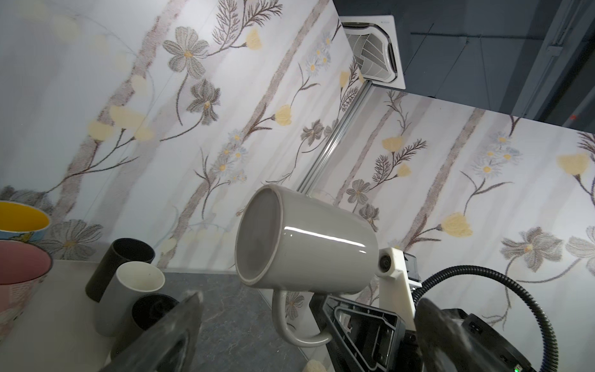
Question: Work out whether the point at x=76, y=344 or the point at x=319, y=131 is the more distant one.
Answer: the point at x=319, y=131

Question: Guess how far the point at x=381, y=171 is from the lens. Report lengths in inches. Roughly is fine.
Answer: 32 inches

Question: Is the point at x=279, y=273 out past 2.6 inches from the camera?
Answer: yes

